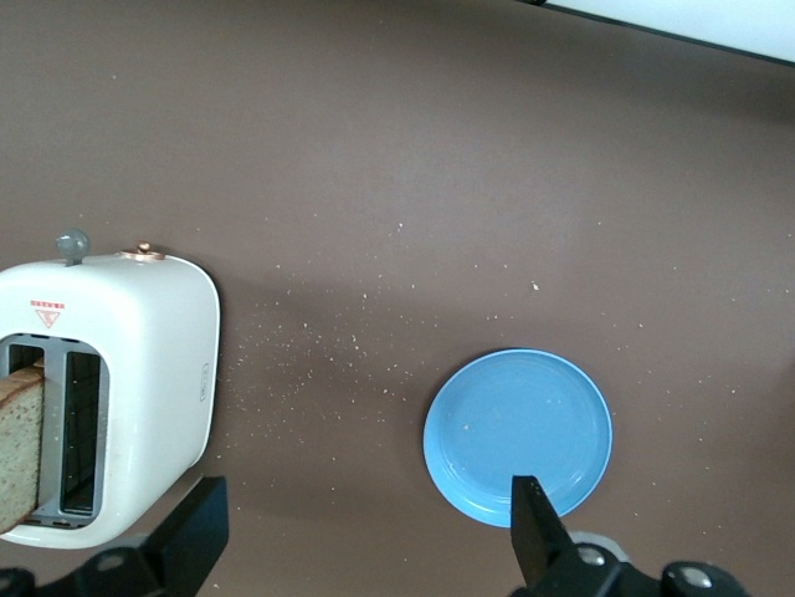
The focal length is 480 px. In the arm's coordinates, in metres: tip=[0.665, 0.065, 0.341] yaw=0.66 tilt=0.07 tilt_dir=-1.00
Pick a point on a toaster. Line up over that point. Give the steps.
Toaster: pixel (137, 361)
Spot straight below the gripper: (394, 309)
Offset right in the image ≈ -0.187 m
Offset up in the image ≈ -0.008 m
Image right, in the arm's axes = (cos(yaw), sin(yaw)) = (cos(0.66), sin(0.66)) = (0.790, 0.613)
Image up, in the arm's axes = (-sin(yaw), cos(yaw)) = (-0.613, 0.790)
Move = offset right × image right + offset up × image up = -0.187 × (0.790, 0.613) + (-0.008) × (-0.613, 0.790) = (-0.143, -0.121) m
Goal = tip + move = (0.665, 0.065) + (-0.143, -0.121) = (0.522, -0.056) m
Length of the move = √((-0.143)² + (-0.121)²) = 0.187 m
Lined up to begin with (within 0.02 m)? 0.187 ≥ 0.02, so no
